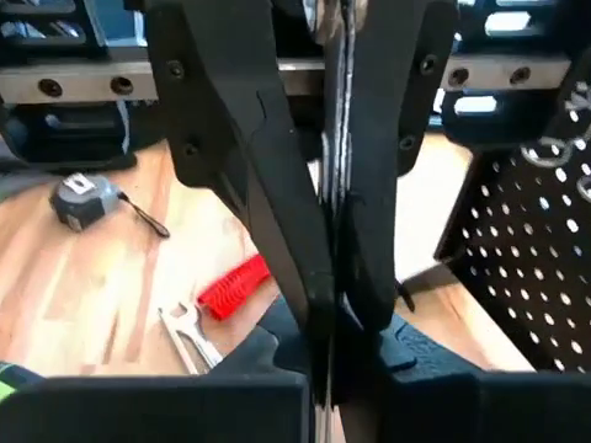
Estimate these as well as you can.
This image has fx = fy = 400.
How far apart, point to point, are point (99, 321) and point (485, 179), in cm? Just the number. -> 35.1
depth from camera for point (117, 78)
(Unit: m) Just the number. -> 0.113
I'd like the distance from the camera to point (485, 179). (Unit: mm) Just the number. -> 345
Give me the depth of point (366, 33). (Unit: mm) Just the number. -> 92
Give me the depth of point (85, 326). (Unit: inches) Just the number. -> 12.9
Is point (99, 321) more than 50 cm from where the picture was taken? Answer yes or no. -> no
